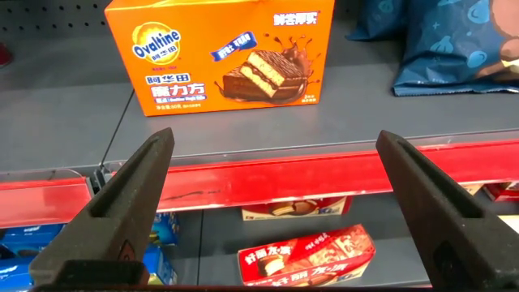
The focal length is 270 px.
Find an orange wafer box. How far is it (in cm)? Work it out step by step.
Position in the image: (220, 53)
Endpoints: (122, 57), (325, 57)
Span in the image = 325 - 122 = 203 px
Real span ~ 17.0 cm
Distance from the camera = focal length * real span / span in the image = 270 * 17.0 / 203 = 22.6 cm
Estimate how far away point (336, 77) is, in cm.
30.1
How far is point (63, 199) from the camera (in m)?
0.218
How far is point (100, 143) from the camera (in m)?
0.237
